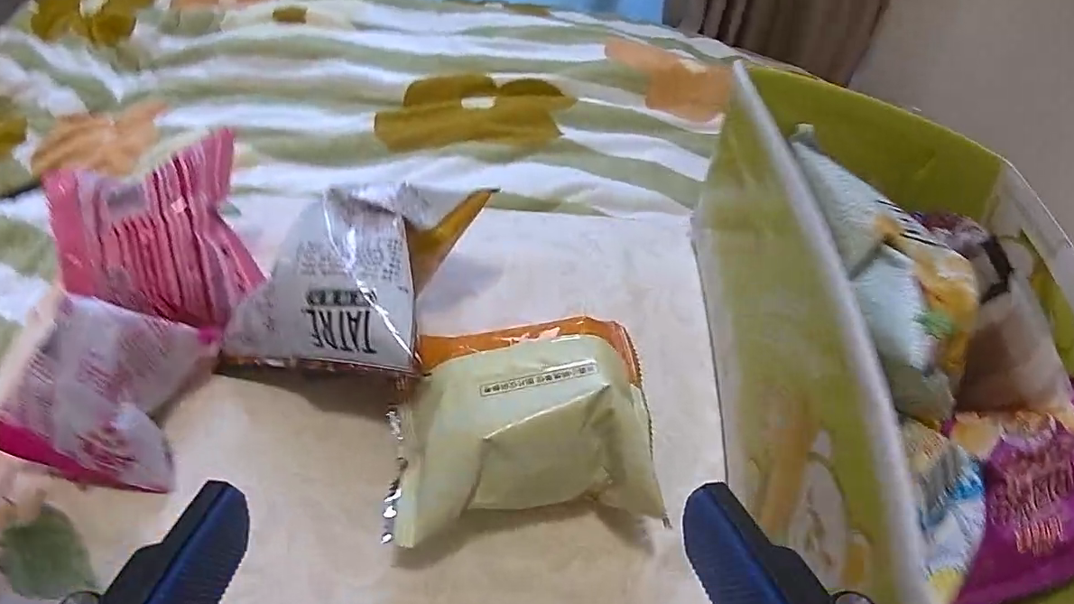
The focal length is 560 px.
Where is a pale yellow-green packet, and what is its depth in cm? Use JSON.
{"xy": [532, 423], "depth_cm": 18.5}
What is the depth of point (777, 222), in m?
0.188
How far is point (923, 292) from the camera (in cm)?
13.3
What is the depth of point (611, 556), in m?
0.211
